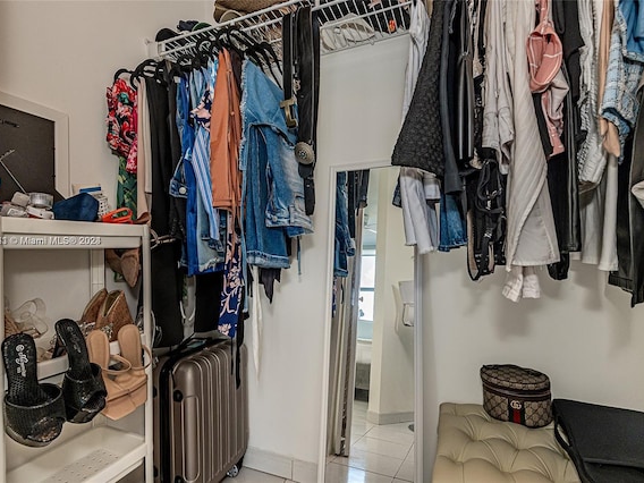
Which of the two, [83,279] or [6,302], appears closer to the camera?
[6,302]

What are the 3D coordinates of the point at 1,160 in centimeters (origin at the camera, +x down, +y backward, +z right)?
(-25, -115, -100)

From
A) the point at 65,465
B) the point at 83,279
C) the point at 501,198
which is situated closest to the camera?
the point at 501,198

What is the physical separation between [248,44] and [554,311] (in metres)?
1.60

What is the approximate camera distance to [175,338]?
1496mm

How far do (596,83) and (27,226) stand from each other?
4.94ft

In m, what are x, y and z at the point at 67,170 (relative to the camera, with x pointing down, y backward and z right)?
(-0.26, -1.35, -0.94)

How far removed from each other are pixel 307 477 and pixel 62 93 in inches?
76.0

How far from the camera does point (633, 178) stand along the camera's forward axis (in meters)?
0.89

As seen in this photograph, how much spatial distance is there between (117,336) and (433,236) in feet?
3.62

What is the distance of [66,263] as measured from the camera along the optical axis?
4.46ft

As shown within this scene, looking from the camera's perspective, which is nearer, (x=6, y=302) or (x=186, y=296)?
(x=6, y=302)

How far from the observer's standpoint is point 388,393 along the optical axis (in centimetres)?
161

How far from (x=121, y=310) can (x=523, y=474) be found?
1388 millimetres

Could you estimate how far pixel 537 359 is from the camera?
148 centimetres

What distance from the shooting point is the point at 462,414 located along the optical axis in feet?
4.71

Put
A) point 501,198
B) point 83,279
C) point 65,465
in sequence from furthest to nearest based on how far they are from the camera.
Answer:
point 83,279 → point 65,465 → point 501,198

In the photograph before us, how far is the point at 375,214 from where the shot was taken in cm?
165

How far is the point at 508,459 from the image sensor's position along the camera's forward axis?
3.82 feet

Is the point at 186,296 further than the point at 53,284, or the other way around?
the point at 186,296

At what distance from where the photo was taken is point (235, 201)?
53.4 inches

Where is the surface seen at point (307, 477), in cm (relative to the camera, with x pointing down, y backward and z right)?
(112, -176, -7)

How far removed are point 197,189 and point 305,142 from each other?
446 millimetres
